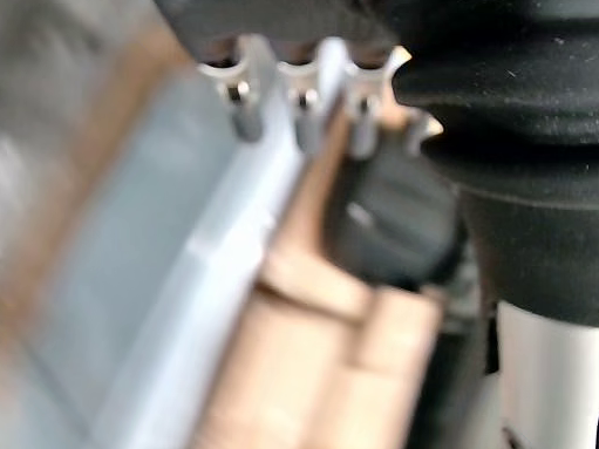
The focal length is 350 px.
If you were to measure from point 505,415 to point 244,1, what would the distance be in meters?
0.147

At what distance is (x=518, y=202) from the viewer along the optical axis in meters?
0.065

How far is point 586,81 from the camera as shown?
0.048 meters

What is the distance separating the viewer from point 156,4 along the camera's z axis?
0.086 m

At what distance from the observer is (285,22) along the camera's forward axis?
8.6 cm

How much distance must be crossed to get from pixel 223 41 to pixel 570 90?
8.2cm

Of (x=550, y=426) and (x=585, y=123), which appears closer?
(x=585, y=123)

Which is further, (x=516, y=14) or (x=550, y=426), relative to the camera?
(x=550, y=426)

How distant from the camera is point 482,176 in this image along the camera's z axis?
0.211 ft

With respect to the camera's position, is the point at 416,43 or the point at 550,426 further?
the point at 550,426

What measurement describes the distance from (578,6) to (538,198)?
2.9 centimetres

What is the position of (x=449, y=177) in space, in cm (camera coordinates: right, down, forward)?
(3.1, -1.0, 7.2)

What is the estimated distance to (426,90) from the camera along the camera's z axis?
0.065 m

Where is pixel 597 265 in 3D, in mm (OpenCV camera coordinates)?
(66, 9, 75)

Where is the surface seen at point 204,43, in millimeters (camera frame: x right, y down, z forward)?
(-26, -49, 97)

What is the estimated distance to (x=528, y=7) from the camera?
0.048 metres

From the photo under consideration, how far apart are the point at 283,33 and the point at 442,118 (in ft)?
0.154

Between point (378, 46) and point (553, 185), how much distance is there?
2.40 inches

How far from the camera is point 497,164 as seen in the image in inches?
2.42

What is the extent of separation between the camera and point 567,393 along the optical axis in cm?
9.6

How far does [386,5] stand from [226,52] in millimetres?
54
